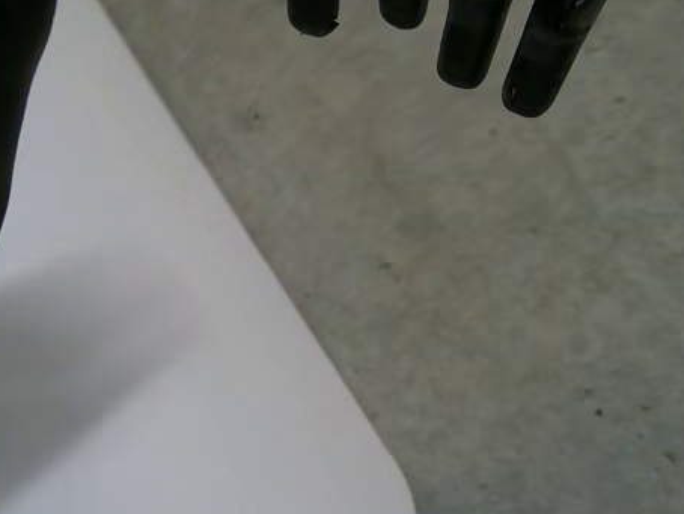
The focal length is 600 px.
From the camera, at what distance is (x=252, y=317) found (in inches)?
21.53

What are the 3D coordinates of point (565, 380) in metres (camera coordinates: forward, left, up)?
(0.604, -0.217, -0.120)

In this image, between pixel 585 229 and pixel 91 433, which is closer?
pixel 91 433

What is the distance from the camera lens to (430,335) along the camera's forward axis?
2.035 ft

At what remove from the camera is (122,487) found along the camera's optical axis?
1.070ft

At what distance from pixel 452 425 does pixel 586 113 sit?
33.5 centimetres

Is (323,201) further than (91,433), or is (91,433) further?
(323,201)

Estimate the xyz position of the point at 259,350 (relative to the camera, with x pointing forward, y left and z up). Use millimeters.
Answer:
(527, 74, -83)

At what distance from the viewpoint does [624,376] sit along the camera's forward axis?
592 mm

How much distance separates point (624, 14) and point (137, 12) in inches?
18.41

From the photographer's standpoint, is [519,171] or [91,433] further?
[519,171]

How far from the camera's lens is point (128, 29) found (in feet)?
1.994

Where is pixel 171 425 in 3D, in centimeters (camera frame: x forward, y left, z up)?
(38.5, 11.2, -11.1)

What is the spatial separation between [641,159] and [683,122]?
4.3 centimetres

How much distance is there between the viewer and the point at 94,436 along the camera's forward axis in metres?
0.329

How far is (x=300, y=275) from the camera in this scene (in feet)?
2.078

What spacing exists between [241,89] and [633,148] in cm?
37.2

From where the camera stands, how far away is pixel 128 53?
1.984 ft

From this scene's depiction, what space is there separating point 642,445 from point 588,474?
0.059 meters

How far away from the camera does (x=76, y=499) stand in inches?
11.76

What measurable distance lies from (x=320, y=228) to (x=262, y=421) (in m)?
0.219
